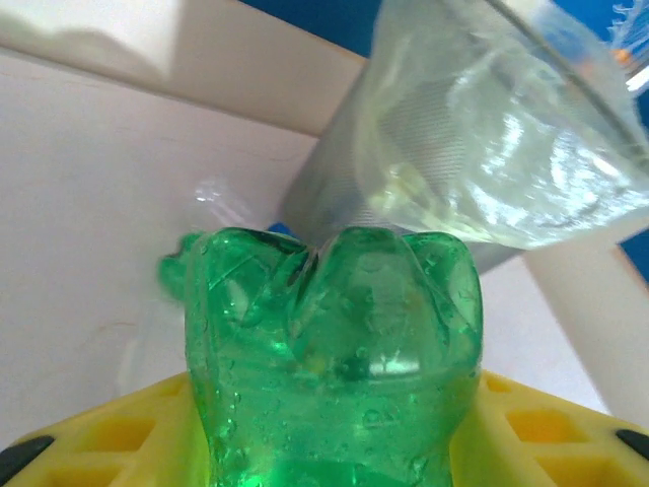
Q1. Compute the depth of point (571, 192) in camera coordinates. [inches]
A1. 9.6 inches

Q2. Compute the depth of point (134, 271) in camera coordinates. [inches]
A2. 13.5 inches

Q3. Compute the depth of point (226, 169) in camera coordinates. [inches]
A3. 18.5 inches

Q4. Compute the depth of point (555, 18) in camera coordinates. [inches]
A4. 16.5 inches

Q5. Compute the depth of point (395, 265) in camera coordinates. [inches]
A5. 2.7 inches

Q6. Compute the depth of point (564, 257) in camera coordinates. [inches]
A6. 29.9 inches

